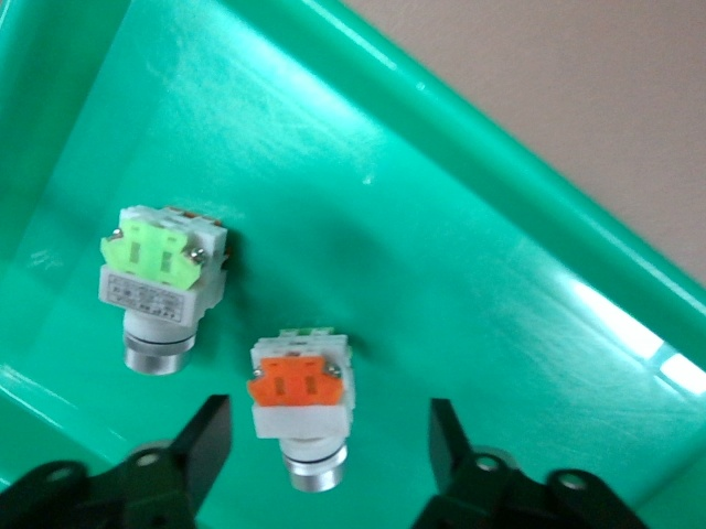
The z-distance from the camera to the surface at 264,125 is 161 mm.
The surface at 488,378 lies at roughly 182 mm from the camera.
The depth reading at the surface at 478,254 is 167 mm.
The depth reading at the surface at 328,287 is 177 mm.
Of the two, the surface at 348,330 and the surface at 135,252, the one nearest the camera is the surface at 135,252.
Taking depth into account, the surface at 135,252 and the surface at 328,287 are 73 mm apart.
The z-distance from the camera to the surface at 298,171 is 165 mm.
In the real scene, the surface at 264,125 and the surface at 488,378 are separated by 138 mm, point to point.
